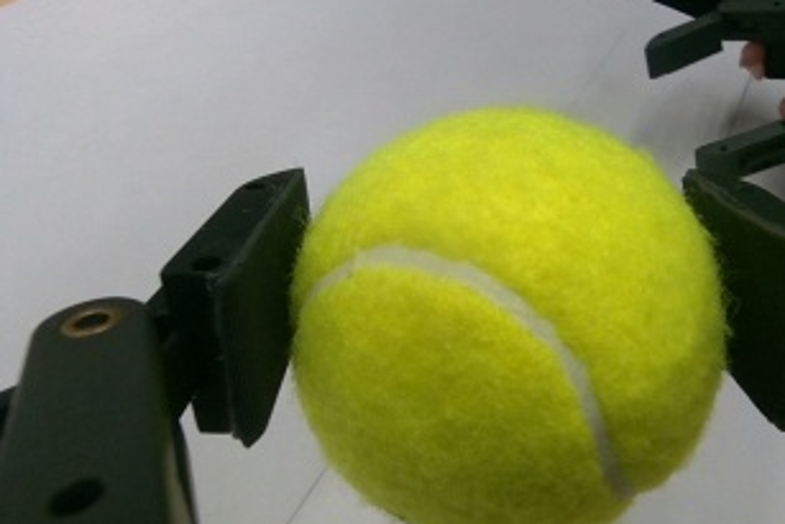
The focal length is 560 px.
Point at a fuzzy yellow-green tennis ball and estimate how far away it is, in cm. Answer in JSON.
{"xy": [507, 361], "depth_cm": 6.9}
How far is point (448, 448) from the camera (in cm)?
7.4
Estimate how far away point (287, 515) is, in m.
0.187
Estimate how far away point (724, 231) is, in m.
0.096
